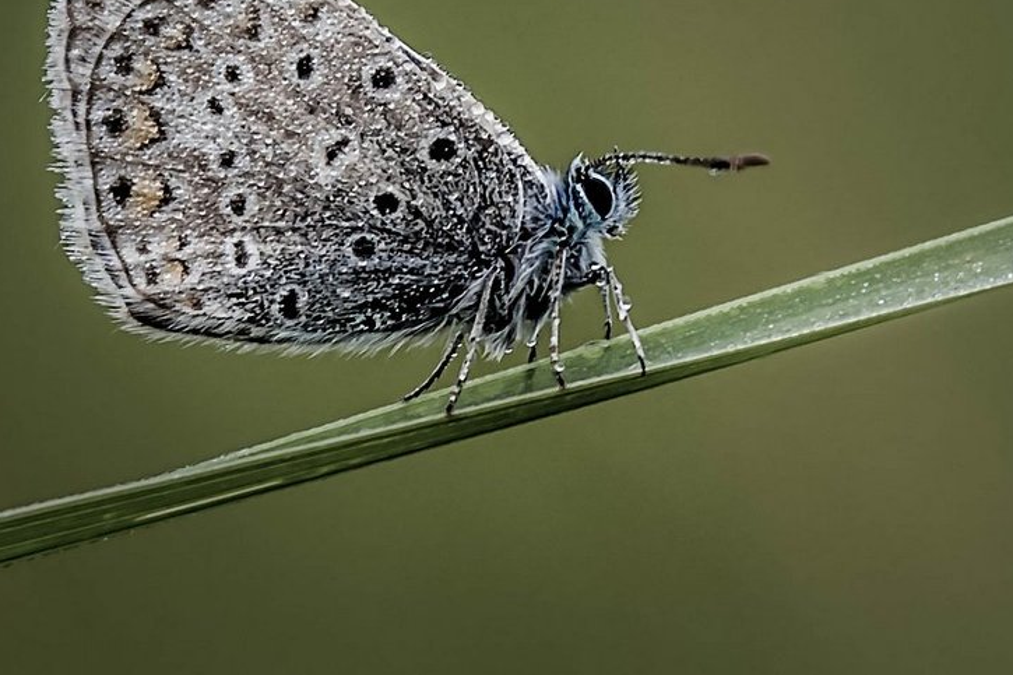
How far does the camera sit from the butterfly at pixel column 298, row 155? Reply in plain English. About 0.067 m.
